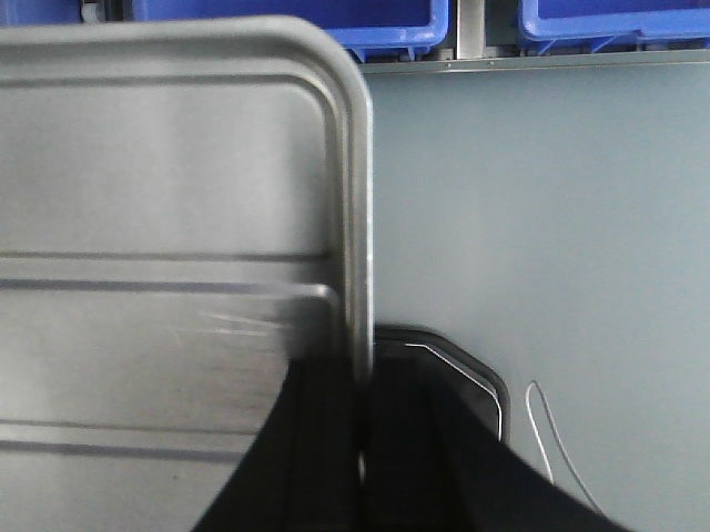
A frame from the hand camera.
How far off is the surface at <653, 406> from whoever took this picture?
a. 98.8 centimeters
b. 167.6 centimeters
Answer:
a. 98.8 centimeters
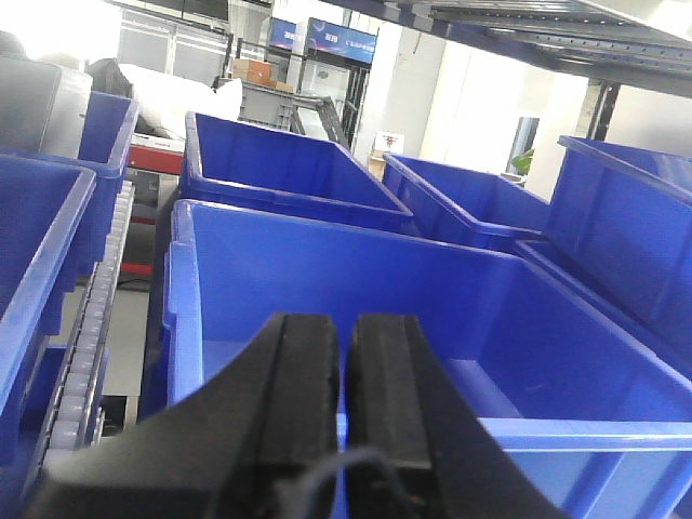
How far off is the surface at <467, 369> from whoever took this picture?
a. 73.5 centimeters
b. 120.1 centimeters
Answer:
a. 73.5 centimeters
